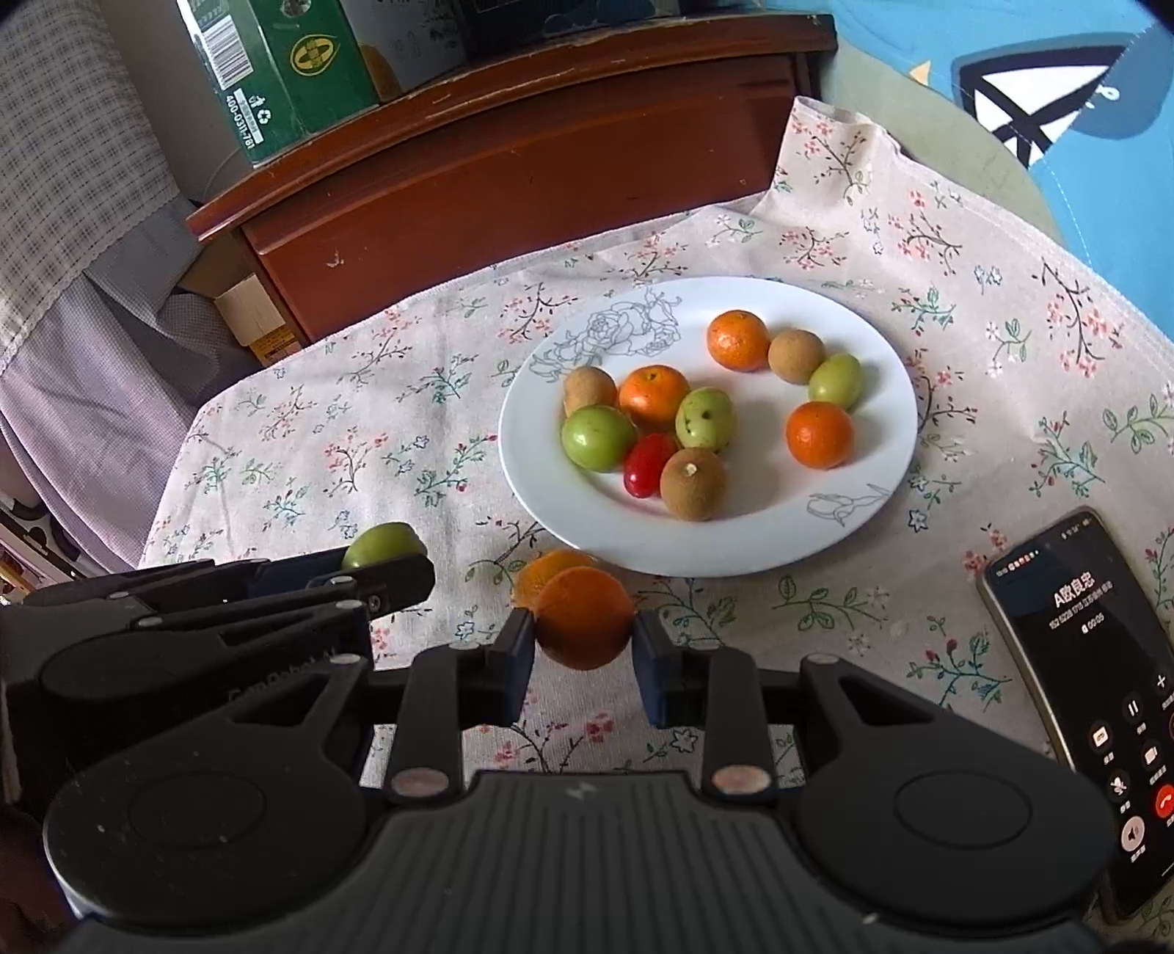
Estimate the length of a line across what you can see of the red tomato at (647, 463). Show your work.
Real size ≈ 3.0 cm
Endpoints: (634, 496), (660, 432)
Size in the image = √((660 − 634)² + (496 − 432)²) = 69 px
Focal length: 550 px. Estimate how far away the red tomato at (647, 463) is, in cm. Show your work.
Distance = focal length × real size / size in the image = 550 × 3.0 / 69 = 23.9 cm
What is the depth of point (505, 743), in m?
0.186
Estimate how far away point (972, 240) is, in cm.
20.4
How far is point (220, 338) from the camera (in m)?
0.506
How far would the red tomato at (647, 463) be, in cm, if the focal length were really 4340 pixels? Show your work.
Distance = focal length × real size / size in the image = 4340 × 3.0 / 69 = 188.7 cm
